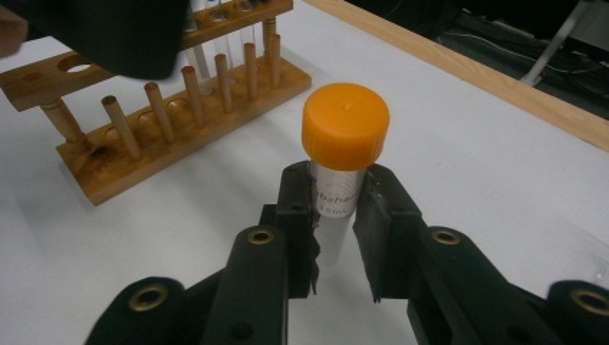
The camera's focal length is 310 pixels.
Input: Measured side to side, is the orange cap larger than 3 centimetres? Yes or no?
Output: No.
Input: How far away from the viewer does the orange cap sit?
Output: 5.9 centimetres.
